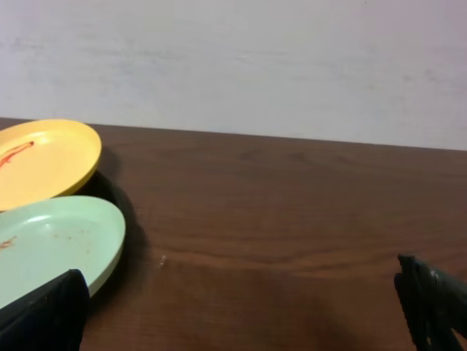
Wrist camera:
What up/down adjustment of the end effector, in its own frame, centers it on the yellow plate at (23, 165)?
down by 9.3 cm
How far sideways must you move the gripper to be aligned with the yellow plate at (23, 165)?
left by 28.6 cm
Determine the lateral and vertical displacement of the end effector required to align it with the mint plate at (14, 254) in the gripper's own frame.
left by 21.5 cm, then down by 12.7 cm
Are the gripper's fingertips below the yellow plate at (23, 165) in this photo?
yes
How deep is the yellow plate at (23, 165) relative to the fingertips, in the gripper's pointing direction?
31.6 cm
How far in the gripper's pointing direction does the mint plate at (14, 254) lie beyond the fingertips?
17.1 cm
